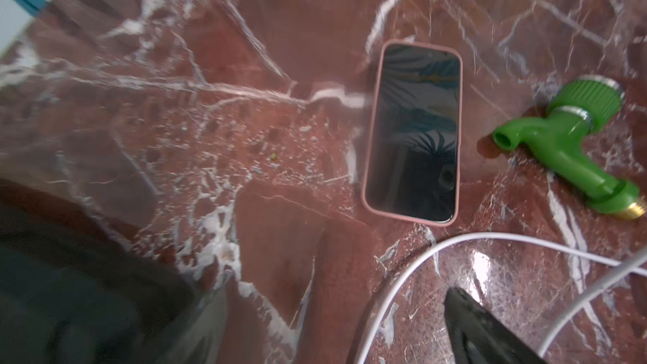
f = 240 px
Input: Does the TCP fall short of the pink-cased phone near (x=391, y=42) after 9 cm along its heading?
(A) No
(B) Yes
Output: B
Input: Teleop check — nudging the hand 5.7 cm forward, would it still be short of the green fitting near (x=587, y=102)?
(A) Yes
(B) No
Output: A
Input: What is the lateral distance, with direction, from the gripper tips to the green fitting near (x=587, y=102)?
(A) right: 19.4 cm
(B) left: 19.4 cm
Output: A
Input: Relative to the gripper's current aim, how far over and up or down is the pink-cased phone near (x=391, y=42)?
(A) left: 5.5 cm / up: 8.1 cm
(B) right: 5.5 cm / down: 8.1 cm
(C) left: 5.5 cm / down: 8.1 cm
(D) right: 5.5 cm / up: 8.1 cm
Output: D
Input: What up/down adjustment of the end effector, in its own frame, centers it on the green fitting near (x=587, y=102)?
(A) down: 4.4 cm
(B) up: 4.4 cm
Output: B
